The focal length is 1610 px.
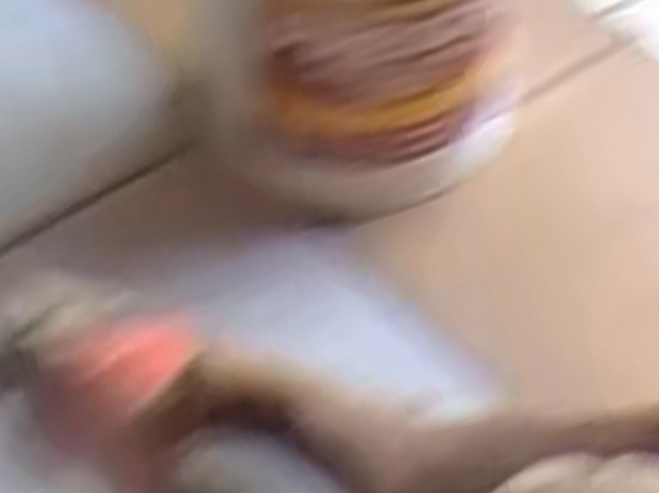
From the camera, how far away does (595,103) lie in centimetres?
93.9

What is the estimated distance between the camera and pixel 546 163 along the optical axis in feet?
2.944

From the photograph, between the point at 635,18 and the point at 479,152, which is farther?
the point at 635,18

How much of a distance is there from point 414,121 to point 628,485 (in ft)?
1.651

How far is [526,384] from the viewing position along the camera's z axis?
0.826 metres

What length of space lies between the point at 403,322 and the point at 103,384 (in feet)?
0.812

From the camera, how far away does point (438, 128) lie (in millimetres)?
853

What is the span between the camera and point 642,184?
0.898 m

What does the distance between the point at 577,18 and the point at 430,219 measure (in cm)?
18.7

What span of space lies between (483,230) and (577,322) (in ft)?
0.236

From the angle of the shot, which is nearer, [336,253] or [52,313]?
[52,313]

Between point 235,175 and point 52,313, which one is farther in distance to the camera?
point 235,175

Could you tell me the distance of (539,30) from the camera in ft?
3.134

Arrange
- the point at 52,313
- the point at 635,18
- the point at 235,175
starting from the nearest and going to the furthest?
the point at 52,313
the point at 235,175
the point at 635,18

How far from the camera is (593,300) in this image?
85.8 centimetres

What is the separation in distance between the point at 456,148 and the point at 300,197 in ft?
0.293

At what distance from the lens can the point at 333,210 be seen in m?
0.869

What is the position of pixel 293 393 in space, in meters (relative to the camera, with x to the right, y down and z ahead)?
(-0.013, 0.054, 0.597)

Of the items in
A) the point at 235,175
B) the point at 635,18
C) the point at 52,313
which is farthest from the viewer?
the point at 635,18

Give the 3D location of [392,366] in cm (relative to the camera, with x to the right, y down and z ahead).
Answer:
(3.2, 6.0, 81.2)

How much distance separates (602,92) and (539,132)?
6.2cm

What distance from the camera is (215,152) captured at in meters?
0.834

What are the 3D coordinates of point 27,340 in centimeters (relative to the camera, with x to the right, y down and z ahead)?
(-11.9, 3.7, 64.6)
